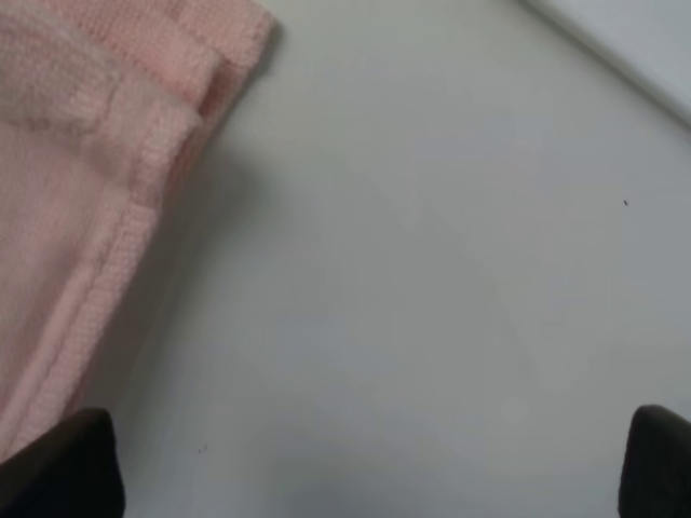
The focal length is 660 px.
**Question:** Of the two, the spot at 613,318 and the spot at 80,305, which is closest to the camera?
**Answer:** The spot at 80,305.

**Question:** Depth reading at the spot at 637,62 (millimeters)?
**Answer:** 188 mm.

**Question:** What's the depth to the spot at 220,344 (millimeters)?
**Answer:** 174 mm.

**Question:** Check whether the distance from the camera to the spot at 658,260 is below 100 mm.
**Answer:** No.

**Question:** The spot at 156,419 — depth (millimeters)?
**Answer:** 174 mm.

